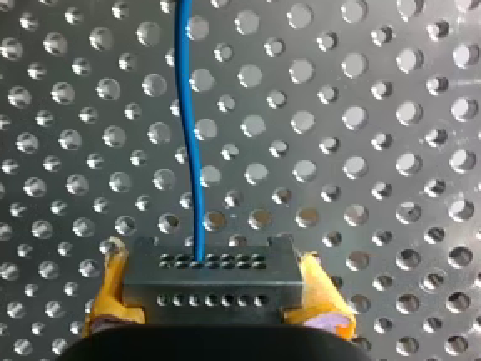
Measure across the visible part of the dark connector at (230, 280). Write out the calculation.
Physical size ~ 4.0 cm
Edge pixels: (124, 280), (301, 280)
Apparent size = 301 - 124 = 177 px
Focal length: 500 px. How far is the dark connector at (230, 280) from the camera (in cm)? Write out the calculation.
Depth = focal length * physical size / apparent size = 500 * 4.0 / 177 = 11.3 cm
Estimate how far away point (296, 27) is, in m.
0.20
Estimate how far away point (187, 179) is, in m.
0.22
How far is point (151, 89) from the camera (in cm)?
20.9
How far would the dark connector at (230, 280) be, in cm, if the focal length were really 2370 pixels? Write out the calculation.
Depth = focal length * physical size / apparent size = 2370 * 4.0 / 177 = 53.6 cm
